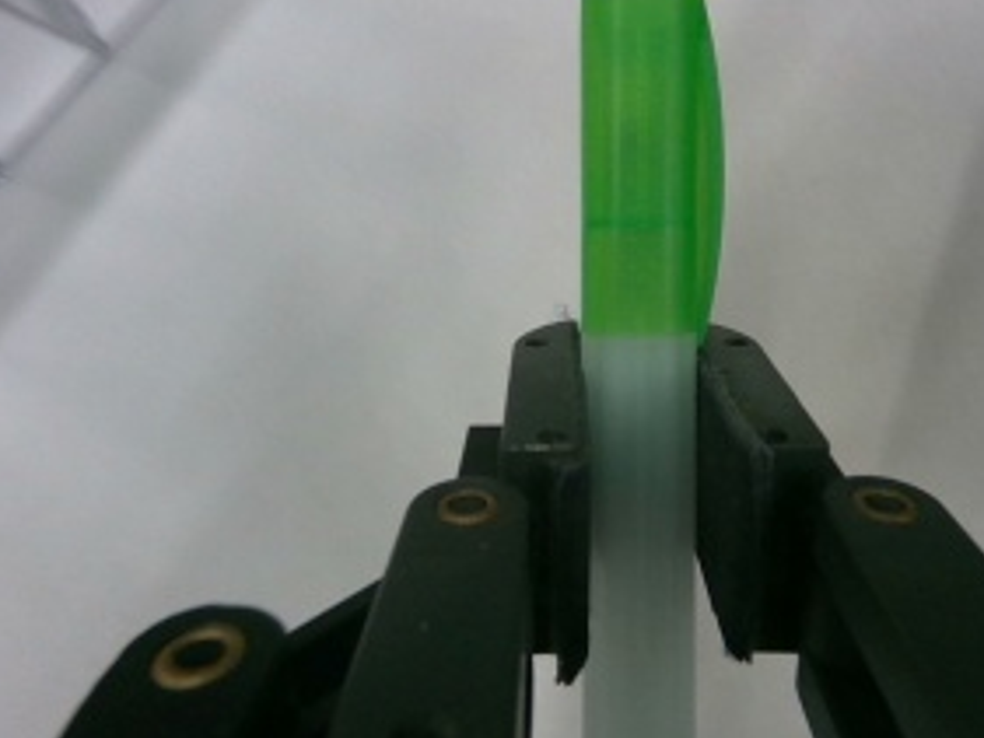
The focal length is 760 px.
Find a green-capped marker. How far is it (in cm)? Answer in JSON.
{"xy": [653, 117], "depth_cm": 9.5}
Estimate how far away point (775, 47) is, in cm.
22.2
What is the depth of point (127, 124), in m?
0.197
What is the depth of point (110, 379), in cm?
17.4
